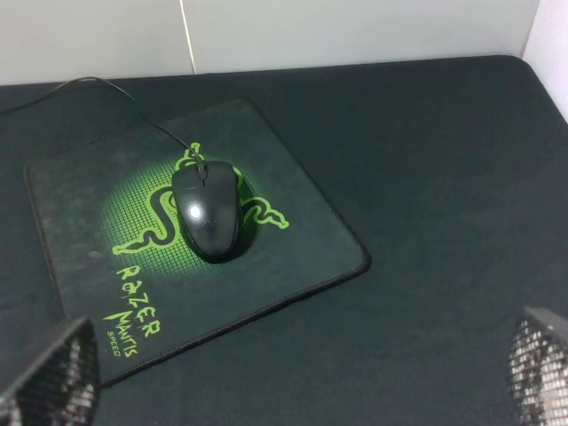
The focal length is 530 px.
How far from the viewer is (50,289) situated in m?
0.437

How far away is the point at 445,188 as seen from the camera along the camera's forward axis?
499 mm

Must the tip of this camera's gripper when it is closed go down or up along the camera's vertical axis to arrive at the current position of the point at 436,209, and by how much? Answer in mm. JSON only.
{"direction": "up", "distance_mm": 37}

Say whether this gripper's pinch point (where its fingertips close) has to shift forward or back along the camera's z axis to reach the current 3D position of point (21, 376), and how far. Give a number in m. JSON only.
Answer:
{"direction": "back", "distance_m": 0.030}

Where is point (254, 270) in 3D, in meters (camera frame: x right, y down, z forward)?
(-0.023, 0.044, 0.439)

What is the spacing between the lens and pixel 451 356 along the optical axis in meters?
0.387

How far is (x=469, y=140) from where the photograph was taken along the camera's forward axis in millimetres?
543

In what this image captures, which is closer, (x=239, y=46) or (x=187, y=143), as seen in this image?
(x=187, y=143)

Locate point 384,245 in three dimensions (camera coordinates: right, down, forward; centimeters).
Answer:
(8.7, 2.4, 45.6)

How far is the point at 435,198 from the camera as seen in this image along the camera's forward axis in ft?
1.610

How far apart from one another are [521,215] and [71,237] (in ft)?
1.293

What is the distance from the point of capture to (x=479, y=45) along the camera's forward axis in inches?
25.28

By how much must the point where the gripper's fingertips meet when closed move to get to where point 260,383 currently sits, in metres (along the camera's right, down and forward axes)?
(-0.020, 0.087, 0.259)

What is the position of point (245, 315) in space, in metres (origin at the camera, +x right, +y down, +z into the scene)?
(-0.028, 0.076, 0.412)

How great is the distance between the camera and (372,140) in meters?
0.548

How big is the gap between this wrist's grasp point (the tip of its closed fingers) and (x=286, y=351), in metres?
0.283

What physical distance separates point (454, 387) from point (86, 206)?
0.348 meters

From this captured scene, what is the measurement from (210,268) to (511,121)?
1.151ft

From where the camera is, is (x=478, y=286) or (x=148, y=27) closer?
(x=478, y=286)

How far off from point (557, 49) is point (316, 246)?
359 mm

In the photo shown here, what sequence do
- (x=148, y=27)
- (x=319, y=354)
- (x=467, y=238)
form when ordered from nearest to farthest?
(x=319, y=354)
(x=467, y=238)
(x=148, y=27)

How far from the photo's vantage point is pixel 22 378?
0.092 meters

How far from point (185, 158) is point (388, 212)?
0.682 ft

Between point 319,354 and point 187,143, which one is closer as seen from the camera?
point 319,354

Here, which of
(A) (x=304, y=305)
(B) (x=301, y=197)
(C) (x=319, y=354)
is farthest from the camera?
(B) (x=301, y=197)

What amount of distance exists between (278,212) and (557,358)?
1.236ft

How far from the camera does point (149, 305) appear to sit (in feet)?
1.380
